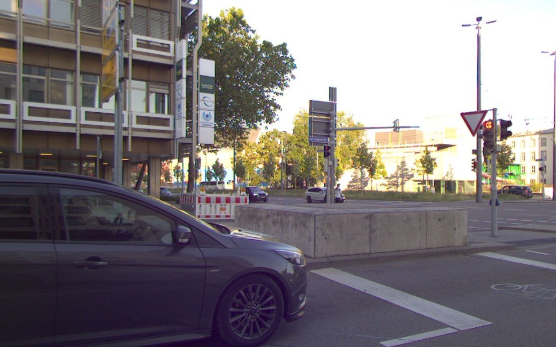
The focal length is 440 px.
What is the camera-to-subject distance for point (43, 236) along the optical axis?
3195 mm

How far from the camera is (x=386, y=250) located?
8234 millimetres

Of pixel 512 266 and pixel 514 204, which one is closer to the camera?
pixel 512 266

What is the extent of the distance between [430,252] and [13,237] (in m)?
7.24

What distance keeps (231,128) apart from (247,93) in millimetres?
11022

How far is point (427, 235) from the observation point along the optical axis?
8814mm

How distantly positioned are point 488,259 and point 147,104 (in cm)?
2496

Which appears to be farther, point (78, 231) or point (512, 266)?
point (512, 266)

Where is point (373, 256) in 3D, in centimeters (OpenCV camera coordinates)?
(171, 143, 783)

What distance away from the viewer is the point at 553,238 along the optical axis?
10.8 metres

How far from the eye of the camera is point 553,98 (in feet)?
141

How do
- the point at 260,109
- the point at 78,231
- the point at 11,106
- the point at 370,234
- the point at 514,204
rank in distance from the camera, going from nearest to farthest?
the point at 78,231
the point at 370,234
the point at 11,106
the point at 514,204
the point at 260,109

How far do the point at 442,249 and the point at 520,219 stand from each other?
423 inches

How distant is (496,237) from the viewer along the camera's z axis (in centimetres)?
1097

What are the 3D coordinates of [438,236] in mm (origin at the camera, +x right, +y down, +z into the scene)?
(3316, 1246, 8956)

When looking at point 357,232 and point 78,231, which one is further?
point 357,232

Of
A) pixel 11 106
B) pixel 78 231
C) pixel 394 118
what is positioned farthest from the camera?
pixel 394 118

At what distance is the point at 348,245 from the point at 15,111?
19.5 m

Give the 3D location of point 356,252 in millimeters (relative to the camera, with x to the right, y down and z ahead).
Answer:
(1420, 1375, 7869)

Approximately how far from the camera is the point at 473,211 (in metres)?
22.3

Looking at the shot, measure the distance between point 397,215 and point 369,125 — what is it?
2210 centimetres

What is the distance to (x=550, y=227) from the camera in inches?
525

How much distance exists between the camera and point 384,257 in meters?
7.91
